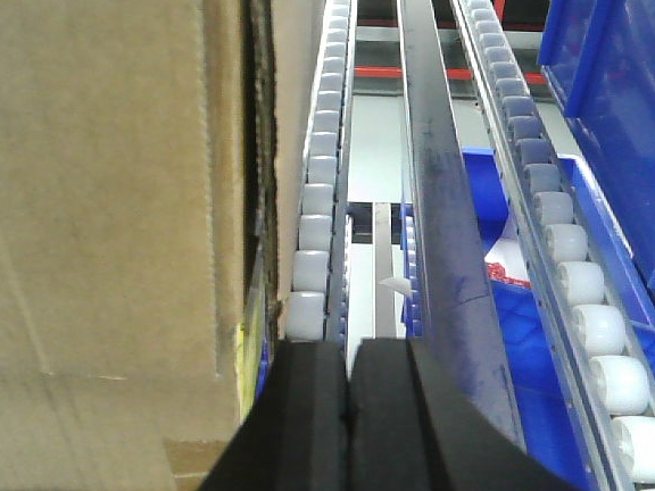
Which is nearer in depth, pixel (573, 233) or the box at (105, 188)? The box at (105, 188).
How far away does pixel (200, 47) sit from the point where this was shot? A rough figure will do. 12cm.
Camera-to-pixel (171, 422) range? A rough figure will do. 19cm.
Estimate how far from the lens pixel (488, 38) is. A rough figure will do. 59cm.
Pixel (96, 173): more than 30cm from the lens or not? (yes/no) No.
